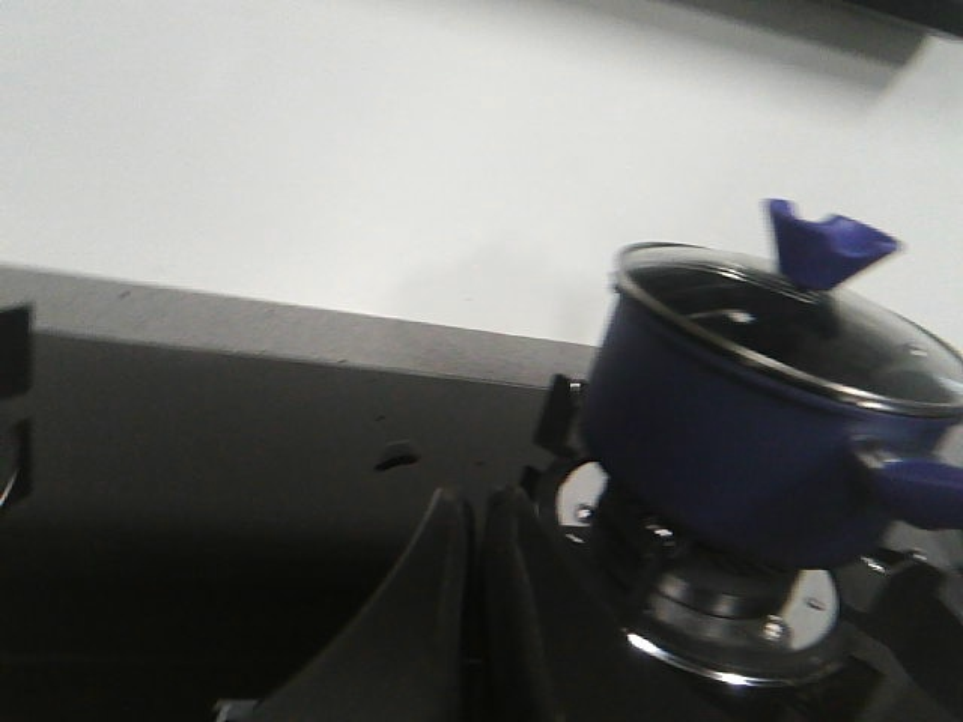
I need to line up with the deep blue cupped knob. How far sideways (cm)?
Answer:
right: 14.6
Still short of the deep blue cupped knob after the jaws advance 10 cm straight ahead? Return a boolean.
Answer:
True
